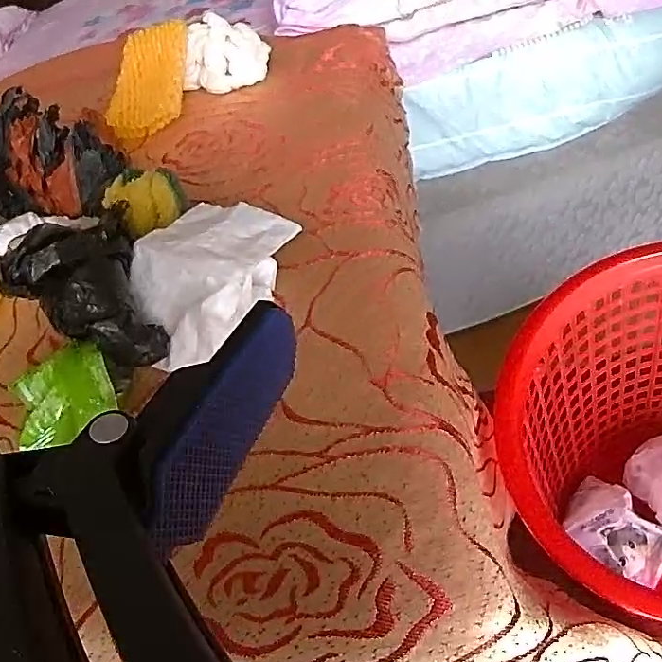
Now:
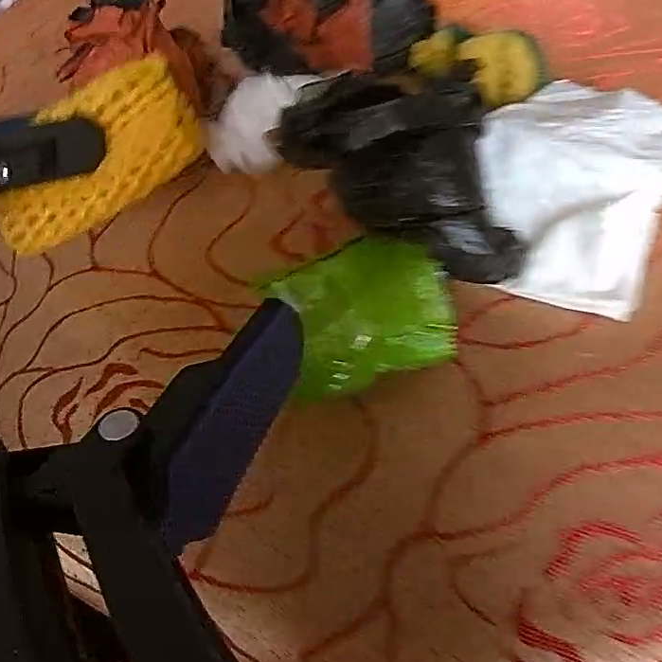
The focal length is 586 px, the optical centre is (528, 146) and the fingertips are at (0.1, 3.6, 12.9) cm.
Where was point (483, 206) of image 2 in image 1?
[131, 310]
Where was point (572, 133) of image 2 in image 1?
[186, 247]
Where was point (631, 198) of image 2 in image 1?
[224, 289]
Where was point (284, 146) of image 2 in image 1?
out of view
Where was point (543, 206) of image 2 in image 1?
[174, 305]
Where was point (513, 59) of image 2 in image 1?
[158, 194]
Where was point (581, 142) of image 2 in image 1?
[190, 253]
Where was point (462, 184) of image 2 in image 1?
[103, 296]
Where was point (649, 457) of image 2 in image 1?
[264, 485]
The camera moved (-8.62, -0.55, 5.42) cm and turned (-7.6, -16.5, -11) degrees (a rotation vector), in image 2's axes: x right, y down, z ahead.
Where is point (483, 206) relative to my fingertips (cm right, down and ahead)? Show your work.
Match in image 1: (131, 310)
Lens distortion: too large to triangulate
Estimated depth: about 15.3 cm
Right of the camera = (x - centre x) * depth / focal length = (483 - 528) * 15.3 / 586 = -1.2 cm
Down from the camera = (y - centre y) * depth / focal length = (206 - 146) * 15.3 / 586 = 1.6 cm
Offset = (right, down, depth) - fingertips = (-1.2, 1.6, 15.3) - (0.1, 3.6, 12.9) = (-1.3, -2.0, 2.4) cm
Between the fingers? no
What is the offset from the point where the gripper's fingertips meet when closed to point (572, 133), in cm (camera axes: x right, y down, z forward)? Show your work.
Match in image 1: (186, 247)
Lens distortion: too large to triangulate
Estimated depth: about 17.4 cm
Right of the camera = (x - centre x) * depth / focal length = (572 - 528) * 17.4 / 586 = 1.3 cm
Down from the camera = (y - centre y) * depth / focal length = (133 - 146) * 17.4 / 586 = -0.4 cm
Offset = (right, down, depth) - fingertips = (1.3, -0.4, 17.4) - (0.1, 3.6, 12.9) = (1.2, -4.0, 4.5) cm
Between the fingers? no
